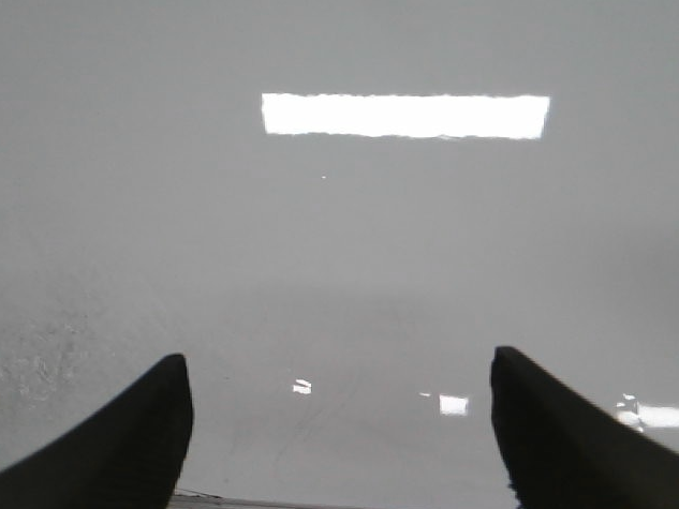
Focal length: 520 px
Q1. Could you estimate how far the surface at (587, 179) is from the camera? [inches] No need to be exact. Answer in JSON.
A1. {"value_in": 13}

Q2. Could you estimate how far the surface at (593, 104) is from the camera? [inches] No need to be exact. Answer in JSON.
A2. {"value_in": 14}

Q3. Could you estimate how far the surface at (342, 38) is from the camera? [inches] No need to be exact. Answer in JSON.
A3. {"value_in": 15}

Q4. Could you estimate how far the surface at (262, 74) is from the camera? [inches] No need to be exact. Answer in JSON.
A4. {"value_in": 15}

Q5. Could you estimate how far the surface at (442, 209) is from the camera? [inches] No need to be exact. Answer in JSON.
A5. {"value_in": 14}

